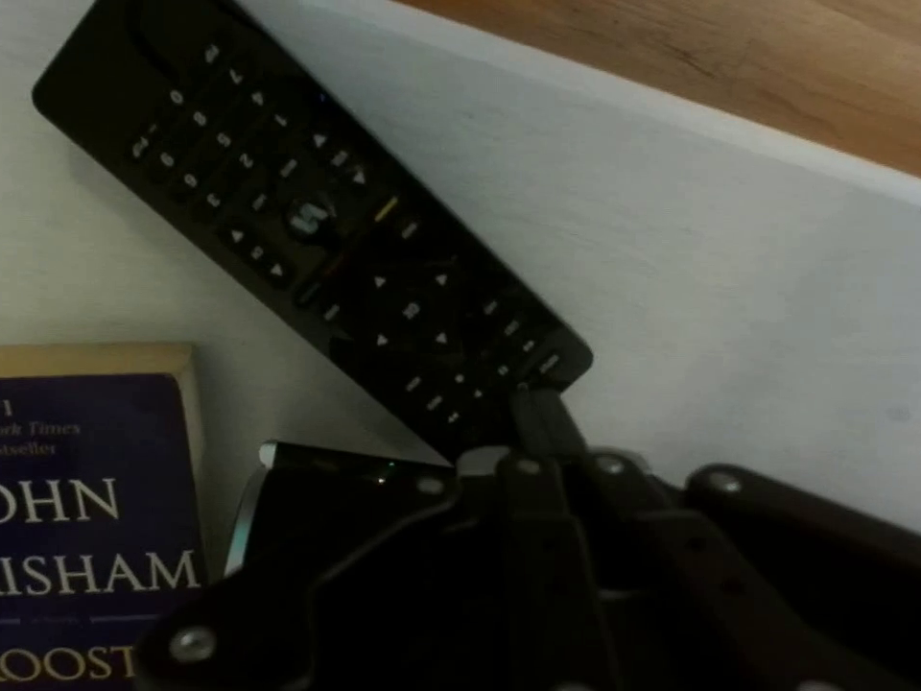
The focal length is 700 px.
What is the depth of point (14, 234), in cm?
21.7
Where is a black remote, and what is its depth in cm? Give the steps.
Location: (173, 89)
Endpoints: (251, 290), (377, 143)
Size in pixels = sqrt((377 - 251)^2 + (290 - 143)^2) = 194 px
Real size: about 5.3 cm
Distance from the camera = focal length * real size / size in pixels = 700 * 5.3 / 194 = 19.1 cm
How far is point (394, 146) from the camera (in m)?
0.21
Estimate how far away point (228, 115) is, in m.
0.18
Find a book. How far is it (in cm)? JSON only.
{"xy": [23, 444], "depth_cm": 20.8}
